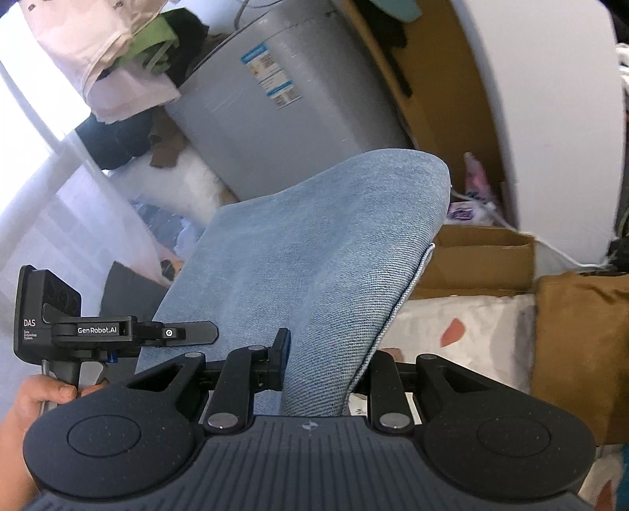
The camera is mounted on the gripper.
What depth does the camera see the spot at (451, 71) at? Reply in plain English.
Answer: The distance from the camera to the spot at (451, 71) is 53.7 cm.
camera to the spot at (310, 419) distance pls
Reply in plain English.
Answer: The spot at (310, 419) is at a depth of 6.1 cm.
Let me know the depth of the spot at (491, 213). Reply in plain English.
Answer: The camera sees the spot at (491, 213) at a depth of 55.2 cm.
Give me the range from the camera to the spot at (425, 405). Reply in plain English.
Answer: The range from the camera to the spot at (425, 405) is 7.4 cm.
